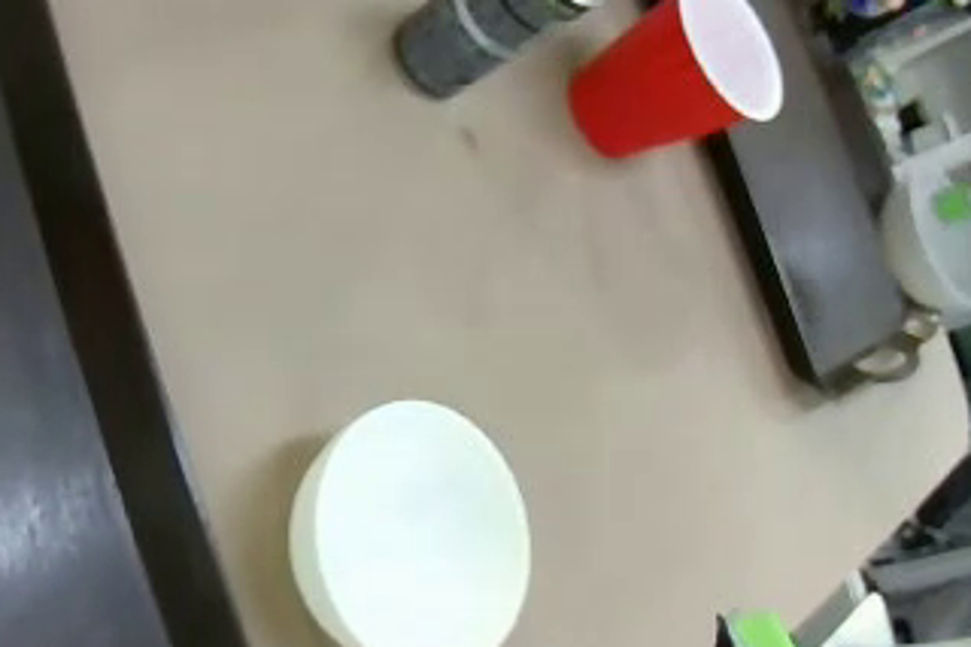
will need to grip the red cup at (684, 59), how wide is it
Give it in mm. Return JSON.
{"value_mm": 81}
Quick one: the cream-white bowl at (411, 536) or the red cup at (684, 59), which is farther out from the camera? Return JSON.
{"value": "red cup"}
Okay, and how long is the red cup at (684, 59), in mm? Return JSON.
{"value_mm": 131}
